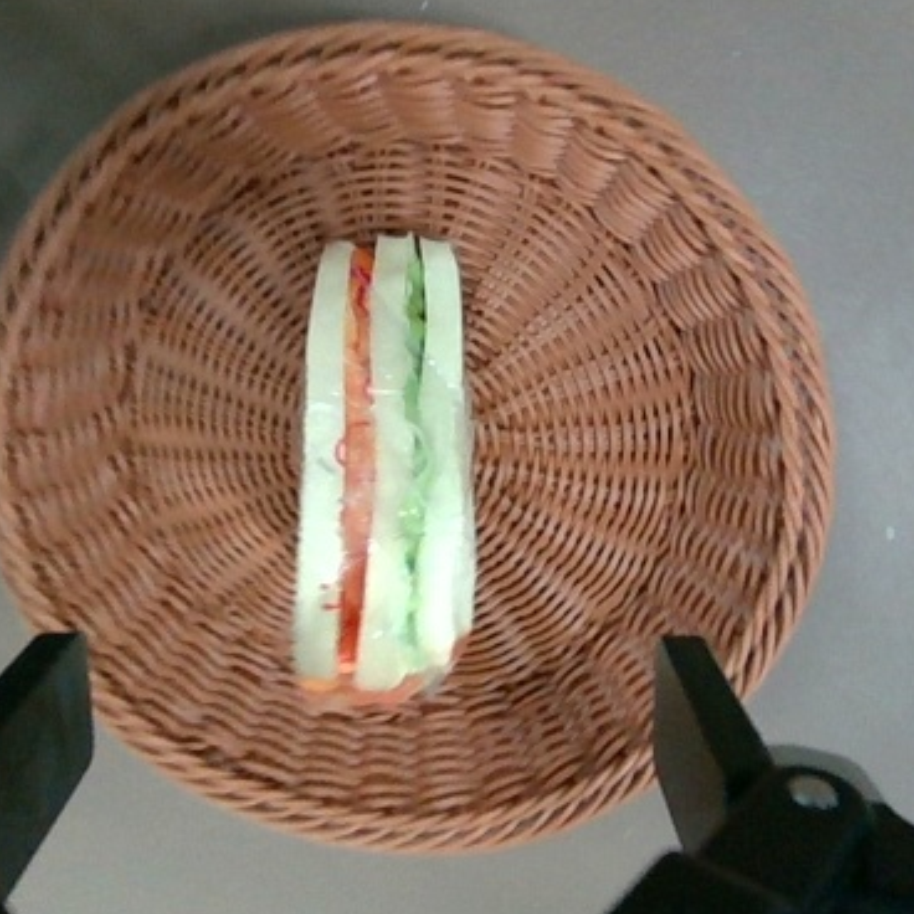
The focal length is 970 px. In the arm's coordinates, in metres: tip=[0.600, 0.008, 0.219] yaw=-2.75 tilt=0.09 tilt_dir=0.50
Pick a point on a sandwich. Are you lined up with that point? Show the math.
Sandwich: at (376, 470)
Spot straight below the gripper: (448, 431)
Error right in the picture ≈ -0.021 m
Error up in the picture ≈ -0.008 m
Picture right, in the arm's axes = (cos(yaw), sin(yaw)) = (cos(-2.75), sin(-2.75)) = (-0.924, -0.382)
Picture up, in the arm's axes = (-sin(yaw), cos(yaw)) = (0.382, -0.924)
Move = error right × picture right + error up × picture up = -0.021 × (-0.924, -0.382) + (-0.008) × (0.382, -0.924) = (0.016, 0.015) m
Goal = tip + move = (0.600, 0.008) + (0.016, 0.015) = (0.616, 0.023) m
Distance to move = √(0.016² + 0.015²) = 0.022 m
Lined up (within 0.02 m)? 0.022 ≥ 0.02, so no
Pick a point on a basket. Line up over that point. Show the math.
Basket: at (694, 331)
Spot straight below the gripper: (448, 431)
Error right in the picture ≈ 0.085 m
Error up in the picture ≈ 0.021 m
Picture right, in the arm's axes = (cos(yaw), sin(yaw)) = (cos(-2.75), sin(-2.75)) = (-0.924, -0.382)
Picture up, in the arm's axes = (-sin(yaw), cos(yaw)) = (0.382, -0.924)
Move = error right × picture right + error up × picture up = 0.085 × (-0.924, -0.382) + 0.021 × (0.382, -0.924) = (-0.071, -0.052) m
Goal = tip + move = (0.600, 0.008) + (-0.071, -0.052) = (0.529, -0.044) m
Distance to move = √((-0.071)² + (-0.052)²) = 0.088 m
Lined up already (within 0.02 m)? 0.088 ≥ 0.02, so no
